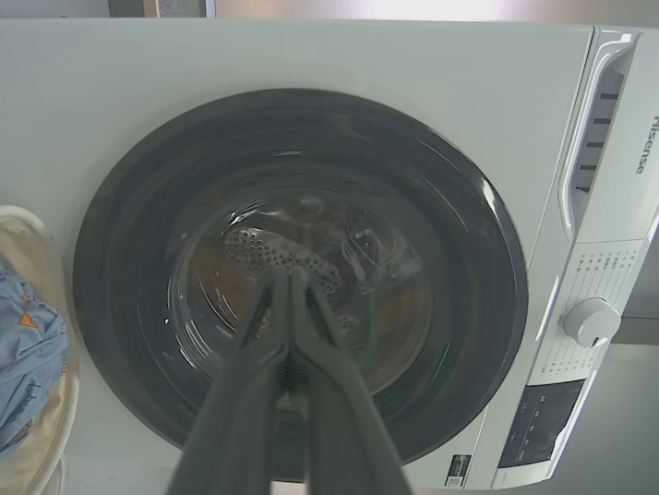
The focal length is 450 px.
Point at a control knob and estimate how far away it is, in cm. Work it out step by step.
Location: (590, 321)
Endpoints: (573, 307), (612, 338)
Size in the image = √((612 − 573)² + (338 − 307)²) = 50 px
Real size ≈ 5.3 cm
Distance from the camera = focal length × real size ÷ size in the image = 450 × 5.3 ÷ 50 = 47.7 cm
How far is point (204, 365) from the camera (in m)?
0.559
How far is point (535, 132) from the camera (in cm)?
39.4
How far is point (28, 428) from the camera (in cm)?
43.0
